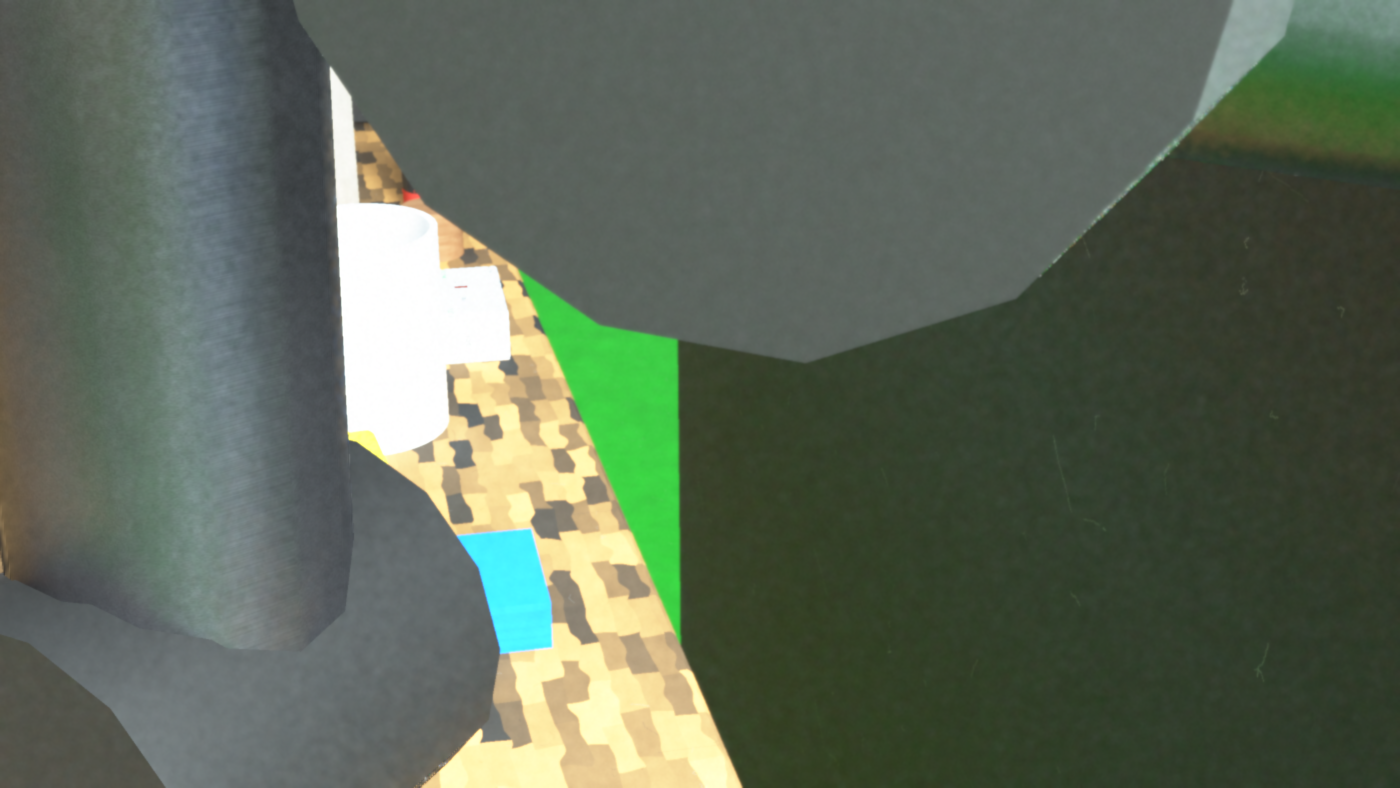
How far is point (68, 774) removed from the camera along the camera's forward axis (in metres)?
0.43

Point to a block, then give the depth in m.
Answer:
(513,588), 0.763 m

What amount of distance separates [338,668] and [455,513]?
1.345ft

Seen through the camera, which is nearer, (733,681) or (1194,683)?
(1194,683)

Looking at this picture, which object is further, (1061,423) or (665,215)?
(1061,423)

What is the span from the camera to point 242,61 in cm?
39.3

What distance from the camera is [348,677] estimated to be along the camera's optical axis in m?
0.46

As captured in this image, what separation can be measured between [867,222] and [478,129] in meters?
0.04

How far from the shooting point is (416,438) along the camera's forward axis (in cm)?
93.3

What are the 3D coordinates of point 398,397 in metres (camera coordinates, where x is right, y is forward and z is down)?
(-0.144, 0.919, 0.002)

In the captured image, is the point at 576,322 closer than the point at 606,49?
No

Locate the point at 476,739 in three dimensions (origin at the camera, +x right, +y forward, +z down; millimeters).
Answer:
(-82, 703, 126)

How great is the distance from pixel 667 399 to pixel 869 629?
189.4 cm

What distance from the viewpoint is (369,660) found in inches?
18.47

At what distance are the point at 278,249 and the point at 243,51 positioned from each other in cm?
4.5

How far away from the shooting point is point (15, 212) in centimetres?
39.5

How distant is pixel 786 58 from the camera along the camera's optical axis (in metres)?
0.18

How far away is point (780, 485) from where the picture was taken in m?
1.50
